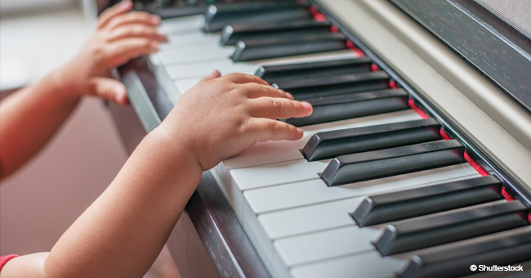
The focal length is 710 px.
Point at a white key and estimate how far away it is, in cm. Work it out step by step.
Position in the image: (345, 191)
Edge pixels: (247, 201), (475, 172)
Apparent span = √((475 - 247)² + (201 - 172)²) = 230 px
Physical span ≈ 13.9 cm
Depth = focal length × physical span / apparent span = 710 × 13.9 / 230 = 42.9 cm
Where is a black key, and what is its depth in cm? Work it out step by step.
Position in the image: (451, 226)
Edge pixels: (374, 244), (528, 209)
Apparent span = √((528 - 374)² + (244 - 209)²) = 158 px
Physical span ≈ 9.0 cm
Depth = focal length × physical span / apparent span = 710 × 9.0 / 158 = 40.4 cm
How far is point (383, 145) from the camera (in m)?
0.469
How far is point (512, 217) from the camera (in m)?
0.423
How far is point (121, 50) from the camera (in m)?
0.604
